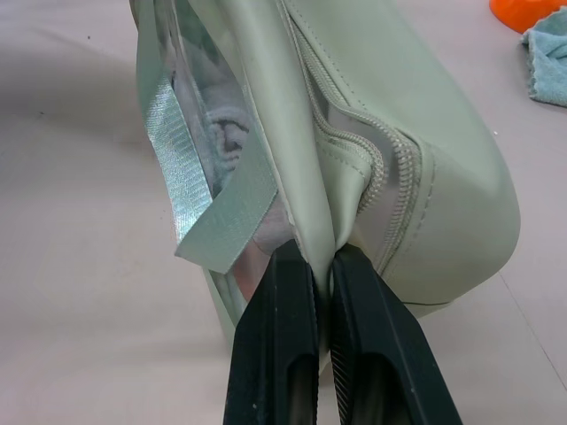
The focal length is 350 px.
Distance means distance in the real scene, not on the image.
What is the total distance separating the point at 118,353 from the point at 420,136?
182 mm

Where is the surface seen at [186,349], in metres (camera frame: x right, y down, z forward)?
(-0.051, 0.075, 0.191)

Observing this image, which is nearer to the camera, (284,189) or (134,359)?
(284,189)

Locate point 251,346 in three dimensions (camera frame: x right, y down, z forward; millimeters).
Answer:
(-5, 24, 62)

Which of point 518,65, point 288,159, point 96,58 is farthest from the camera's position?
point 518,65

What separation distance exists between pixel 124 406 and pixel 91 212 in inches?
4.71

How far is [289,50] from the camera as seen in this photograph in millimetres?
89

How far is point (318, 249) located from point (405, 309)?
0.069 ft

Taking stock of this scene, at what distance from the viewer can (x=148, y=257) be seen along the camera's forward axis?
21.6 cm

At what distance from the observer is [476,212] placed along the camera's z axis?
0.299 feet

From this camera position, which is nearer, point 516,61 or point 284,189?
point 284,189

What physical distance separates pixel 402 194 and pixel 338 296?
31mm

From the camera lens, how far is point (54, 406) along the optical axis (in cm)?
16.9

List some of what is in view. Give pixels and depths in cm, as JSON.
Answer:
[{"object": "zipper", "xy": [405, 177], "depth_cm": 8.2}, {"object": "light green strap", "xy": [226, 212], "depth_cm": 12.4}]

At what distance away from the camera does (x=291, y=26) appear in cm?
10.0

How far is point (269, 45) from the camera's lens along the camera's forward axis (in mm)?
85

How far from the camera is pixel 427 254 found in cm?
9.6

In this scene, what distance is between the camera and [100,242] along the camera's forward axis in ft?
0.710
